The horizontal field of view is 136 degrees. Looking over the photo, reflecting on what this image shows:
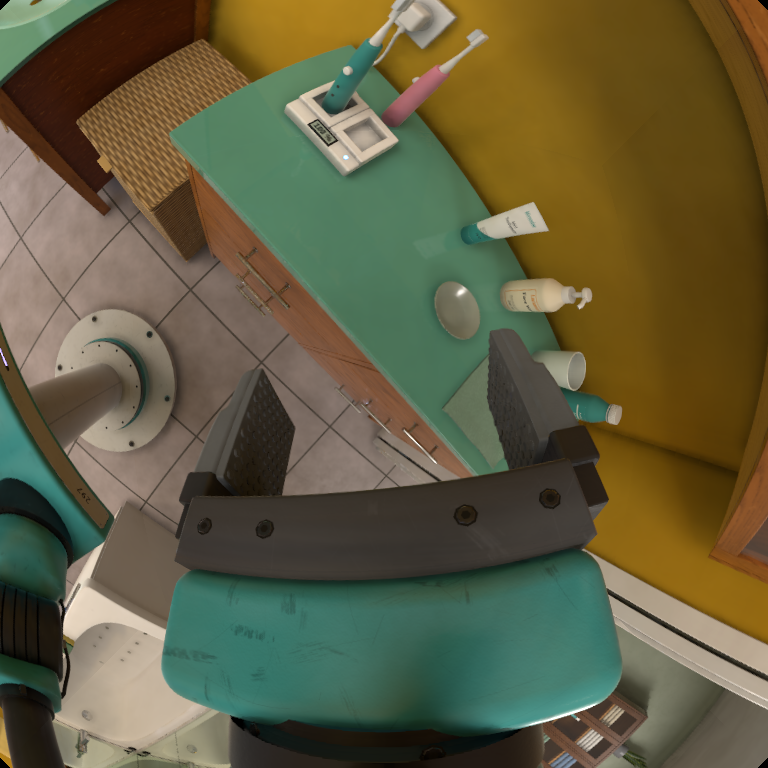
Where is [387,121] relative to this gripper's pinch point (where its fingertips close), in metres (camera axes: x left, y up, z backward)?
(-0.007, 0.403, -0.249)

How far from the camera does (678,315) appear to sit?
1.159 feet

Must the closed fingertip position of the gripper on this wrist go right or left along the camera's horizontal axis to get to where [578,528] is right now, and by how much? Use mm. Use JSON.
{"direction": "right", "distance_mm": 39}

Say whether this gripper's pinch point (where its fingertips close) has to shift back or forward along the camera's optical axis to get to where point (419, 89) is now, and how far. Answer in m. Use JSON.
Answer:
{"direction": "forward", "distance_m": 0.168}

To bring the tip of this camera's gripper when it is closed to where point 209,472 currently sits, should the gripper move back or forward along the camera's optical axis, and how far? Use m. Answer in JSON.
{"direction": "back", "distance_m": 0.046}

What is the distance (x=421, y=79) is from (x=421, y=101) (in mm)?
40

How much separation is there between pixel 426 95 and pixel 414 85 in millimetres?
22

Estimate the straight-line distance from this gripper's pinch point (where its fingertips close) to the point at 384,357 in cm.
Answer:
33.1

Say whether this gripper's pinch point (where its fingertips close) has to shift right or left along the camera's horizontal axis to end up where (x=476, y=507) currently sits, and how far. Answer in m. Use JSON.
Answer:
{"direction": "right", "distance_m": 0.020}

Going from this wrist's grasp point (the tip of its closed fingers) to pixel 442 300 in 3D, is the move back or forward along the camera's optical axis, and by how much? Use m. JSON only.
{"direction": "forward", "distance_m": 0.351}

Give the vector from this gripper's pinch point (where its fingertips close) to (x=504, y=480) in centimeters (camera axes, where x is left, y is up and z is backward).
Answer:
(-2.7, -2.0, 6.9)

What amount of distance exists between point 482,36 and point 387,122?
219mm

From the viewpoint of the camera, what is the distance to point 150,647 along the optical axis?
0.961 m

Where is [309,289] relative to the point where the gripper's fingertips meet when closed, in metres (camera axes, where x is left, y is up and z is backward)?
(0.096, 0.124, -0.273)

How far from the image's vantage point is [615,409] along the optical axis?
508 mm

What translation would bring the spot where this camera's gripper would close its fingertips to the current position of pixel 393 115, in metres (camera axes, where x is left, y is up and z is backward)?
(-0.016, 0.400, -0.233)

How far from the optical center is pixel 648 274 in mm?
356

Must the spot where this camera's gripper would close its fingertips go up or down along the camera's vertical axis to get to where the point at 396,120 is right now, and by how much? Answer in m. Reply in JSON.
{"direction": "up", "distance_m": 0.398}

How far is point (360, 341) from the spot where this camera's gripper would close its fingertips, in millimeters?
316

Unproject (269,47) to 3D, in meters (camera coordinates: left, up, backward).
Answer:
(0.257, 0.754, -0.405)
